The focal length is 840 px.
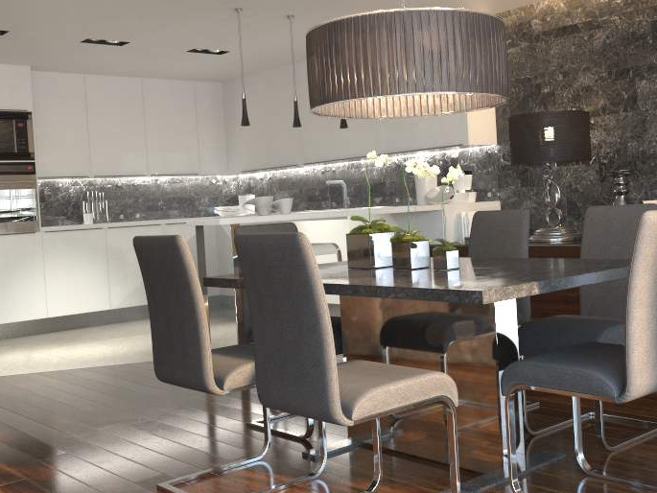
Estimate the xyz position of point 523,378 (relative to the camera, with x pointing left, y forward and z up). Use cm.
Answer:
(-64, 274, -43)

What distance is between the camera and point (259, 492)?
3.10 meters

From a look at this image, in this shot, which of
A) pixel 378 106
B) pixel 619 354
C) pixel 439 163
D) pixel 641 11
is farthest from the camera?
pixel 439 163

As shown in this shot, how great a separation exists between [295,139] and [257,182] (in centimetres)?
133

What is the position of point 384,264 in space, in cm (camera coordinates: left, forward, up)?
(-24, 357, -7)

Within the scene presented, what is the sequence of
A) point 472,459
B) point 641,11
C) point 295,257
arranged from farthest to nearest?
point 641,11 > point 472,459 > point 295,257

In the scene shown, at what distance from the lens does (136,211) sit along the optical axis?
9.31 meters

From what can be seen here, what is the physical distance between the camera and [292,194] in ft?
30.3

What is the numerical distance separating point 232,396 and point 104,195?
4615 millimetres

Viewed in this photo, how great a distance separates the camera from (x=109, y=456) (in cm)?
380

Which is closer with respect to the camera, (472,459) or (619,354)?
(619,354)

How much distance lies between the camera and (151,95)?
9.05 metres

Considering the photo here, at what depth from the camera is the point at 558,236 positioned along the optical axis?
5.98 m

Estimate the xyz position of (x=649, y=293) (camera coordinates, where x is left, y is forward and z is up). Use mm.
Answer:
(-954, 2446, -139)

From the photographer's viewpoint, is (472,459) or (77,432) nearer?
(472,459)

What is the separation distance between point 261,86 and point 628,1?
4.22 m

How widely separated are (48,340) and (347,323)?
4.81 metres

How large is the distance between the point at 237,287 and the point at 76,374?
9.31 feet

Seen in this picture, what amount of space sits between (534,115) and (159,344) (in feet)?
11.9

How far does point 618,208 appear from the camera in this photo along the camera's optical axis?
3.68 meters

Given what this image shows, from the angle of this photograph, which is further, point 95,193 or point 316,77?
point 95,193

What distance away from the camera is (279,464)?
3472mm

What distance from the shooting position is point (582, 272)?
9.10ft
